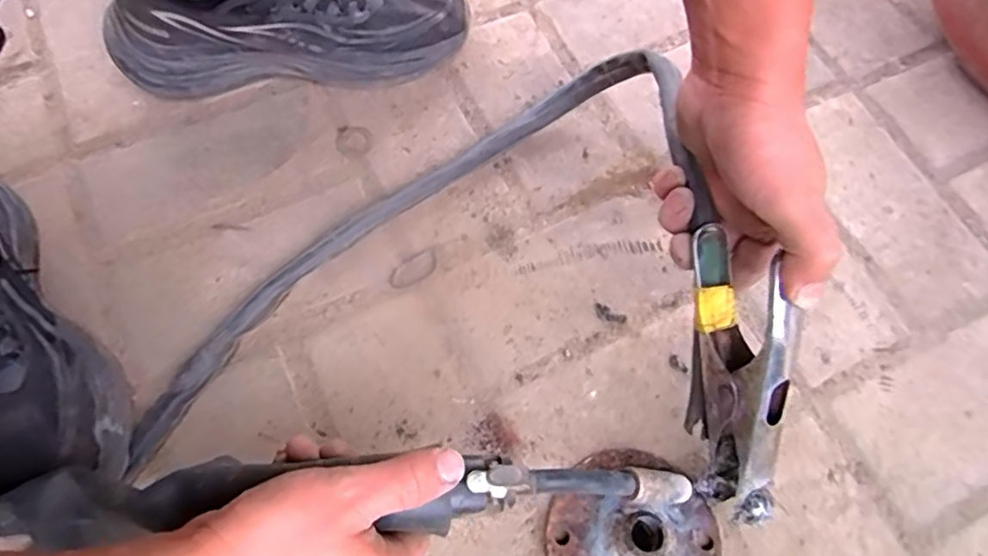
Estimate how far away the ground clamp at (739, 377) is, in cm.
34.2
